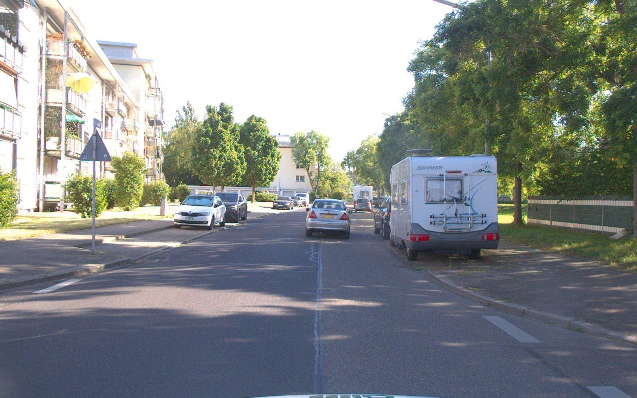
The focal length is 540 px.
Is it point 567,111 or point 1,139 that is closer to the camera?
point 567,111

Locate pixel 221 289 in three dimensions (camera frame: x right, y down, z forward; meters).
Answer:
(-1.62, 1.42, 8.54)

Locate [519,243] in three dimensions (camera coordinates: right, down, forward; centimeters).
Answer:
(621, 144, 1699)

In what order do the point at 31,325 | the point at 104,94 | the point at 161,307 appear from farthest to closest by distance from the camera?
the point at 104,94 > the point at 161,307 > the point at 31,325

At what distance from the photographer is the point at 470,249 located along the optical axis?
1344 cm

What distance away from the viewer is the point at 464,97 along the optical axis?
56.5 feet

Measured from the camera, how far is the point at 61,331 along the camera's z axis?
5898 millimetres

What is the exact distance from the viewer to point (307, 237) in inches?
773

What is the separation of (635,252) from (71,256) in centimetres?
1343

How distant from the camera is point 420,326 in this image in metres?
6.64

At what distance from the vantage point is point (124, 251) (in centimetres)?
1446

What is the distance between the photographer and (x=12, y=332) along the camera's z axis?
594 centimetres

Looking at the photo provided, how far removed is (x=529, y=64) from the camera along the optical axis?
16.1 metres

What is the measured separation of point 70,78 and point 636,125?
104 feet

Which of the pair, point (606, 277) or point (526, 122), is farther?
point (526, 122)

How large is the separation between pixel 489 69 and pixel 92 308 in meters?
13.6

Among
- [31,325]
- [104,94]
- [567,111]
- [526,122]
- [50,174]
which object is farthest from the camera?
[104,94]

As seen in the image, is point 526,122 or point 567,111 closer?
point 567,111

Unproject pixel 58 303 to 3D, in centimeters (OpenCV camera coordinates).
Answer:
(-374, 145, 756)

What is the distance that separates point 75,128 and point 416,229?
102 ft

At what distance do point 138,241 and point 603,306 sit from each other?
13636mm

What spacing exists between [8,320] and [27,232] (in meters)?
10.9

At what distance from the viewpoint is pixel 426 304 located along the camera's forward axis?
26.6 ft
